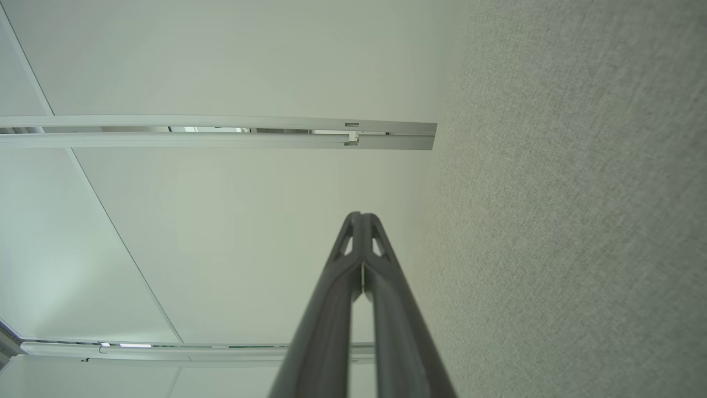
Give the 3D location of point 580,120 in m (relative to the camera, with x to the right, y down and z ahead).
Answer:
(0.131, -0.043, 0.151)

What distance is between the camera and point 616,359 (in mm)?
131

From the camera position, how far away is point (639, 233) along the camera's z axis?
0.12 metres

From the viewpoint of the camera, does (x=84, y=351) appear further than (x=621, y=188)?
Yes

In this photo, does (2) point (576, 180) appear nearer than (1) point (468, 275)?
Yes

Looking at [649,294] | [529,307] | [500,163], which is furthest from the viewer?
[500,163]

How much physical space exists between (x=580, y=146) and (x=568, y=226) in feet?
0.16

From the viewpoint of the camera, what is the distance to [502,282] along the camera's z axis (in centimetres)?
22.7

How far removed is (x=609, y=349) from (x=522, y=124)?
149mm

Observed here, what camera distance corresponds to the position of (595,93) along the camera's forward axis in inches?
5.57

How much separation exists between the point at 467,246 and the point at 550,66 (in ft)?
0.60

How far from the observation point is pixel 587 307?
5.78 inches

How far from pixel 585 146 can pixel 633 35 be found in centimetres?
5.6

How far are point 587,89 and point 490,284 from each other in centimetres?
17.2

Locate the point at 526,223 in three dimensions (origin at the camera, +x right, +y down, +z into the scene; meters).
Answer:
(0.128, 0.020, 0.198)

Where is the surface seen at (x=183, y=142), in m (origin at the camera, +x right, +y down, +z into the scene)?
(-0.375, -0.121, 0.605)

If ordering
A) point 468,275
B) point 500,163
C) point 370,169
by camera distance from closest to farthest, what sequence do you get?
1. point 500,163
2. point 468,275
3. point 370,169

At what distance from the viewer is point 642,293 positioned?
0.12 metres

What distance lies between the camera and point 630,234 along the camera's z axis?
0.409 feet

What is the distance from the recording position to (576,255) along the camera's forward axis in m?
0.15

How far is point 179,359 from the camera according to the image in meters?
0.96

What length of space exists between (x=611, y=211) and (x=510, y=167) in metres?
0.09

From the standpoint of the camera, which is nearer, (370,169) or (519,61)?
(519,61)
